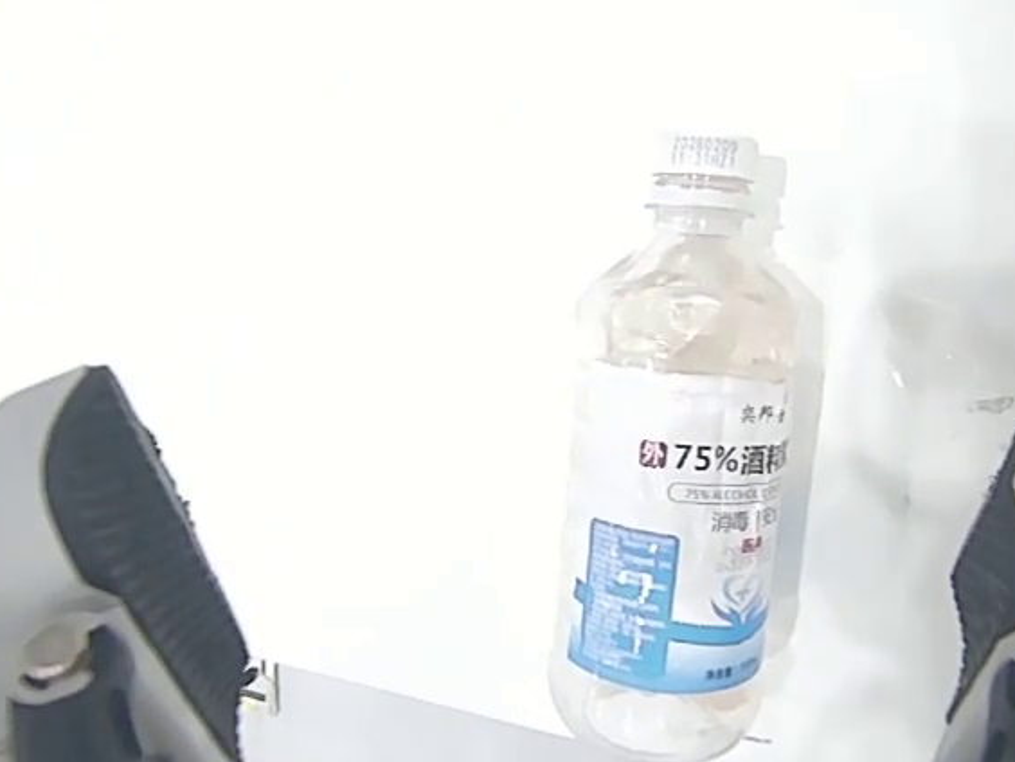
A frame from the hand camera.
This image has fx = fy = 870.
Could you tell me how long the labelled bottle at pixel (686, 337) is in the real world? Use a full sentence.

Judging from the image, the labelled bottle at pixel (686, 337) is about 6.9 inches long.

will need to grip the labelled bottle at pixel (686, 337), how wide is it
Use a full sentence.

The real-world width of the labelled bottle at pixel (686, 337) is close to 2.3 inches.

